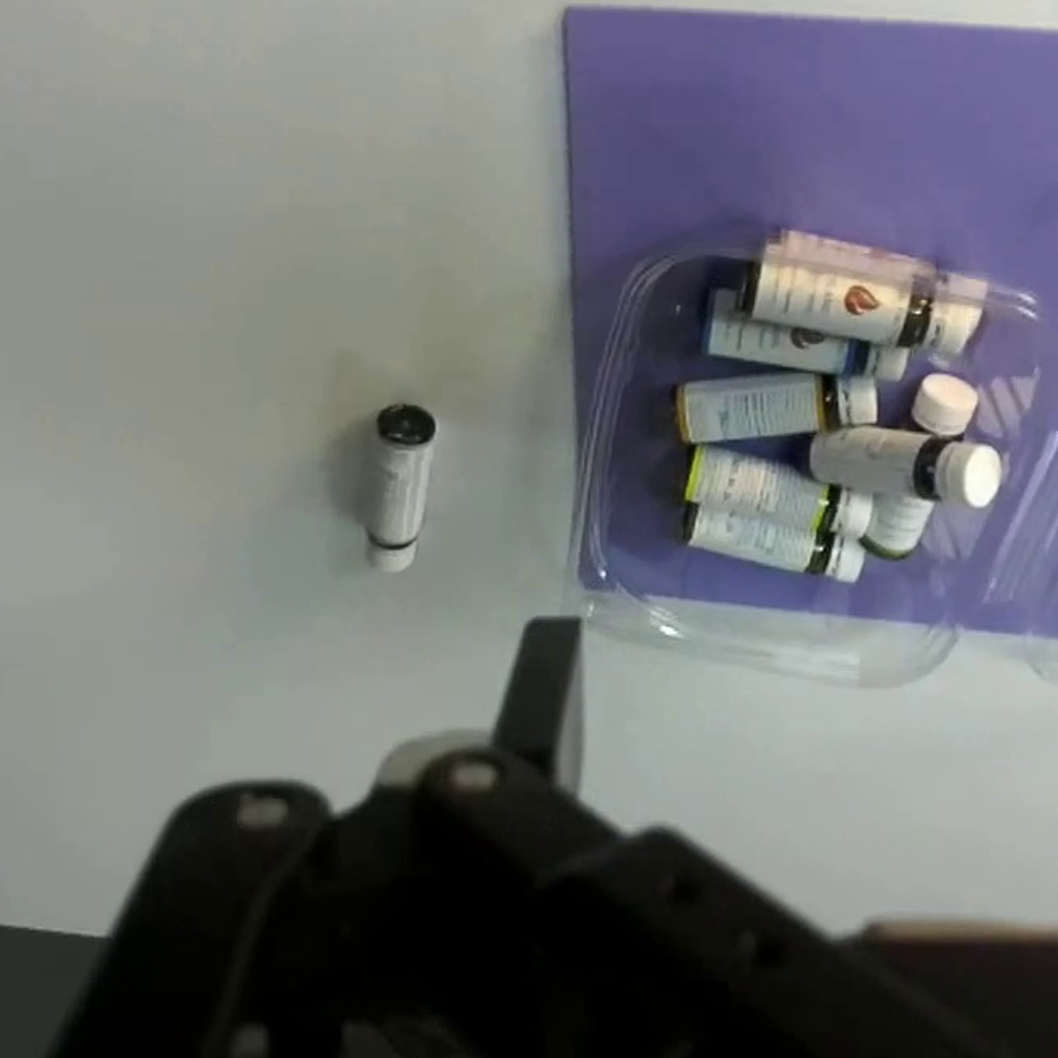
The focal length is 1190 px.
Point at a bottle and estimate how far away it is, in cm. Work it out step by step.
Position in the image: (753, 406)
Edges: (676, 414), (877, 395)
Apparent size = √((877 − 676)² + (414 − 395)²) = 202 px
Actual size ≈ 7.6 cm
Depth = focal length × actual size / apparent size = 1190 × 7.6 / 202 = 44.8 cm
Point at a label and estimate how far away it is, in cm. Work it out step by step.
Position in the image: (753, 539)
Edges: (693, 525), (813, 553)
Apparent size = √((813 − 693)² + (553 − 525)²) = 123 px
Actual size ≈ 5.1 cm
Depth = focal length × actual size / apparent size = 1190 × 5.1 / 123 = 49.3 cm
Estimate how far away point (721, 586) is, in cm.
54.0
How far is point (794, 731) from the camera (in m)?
0.598
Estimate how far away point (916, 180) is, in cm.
41.2
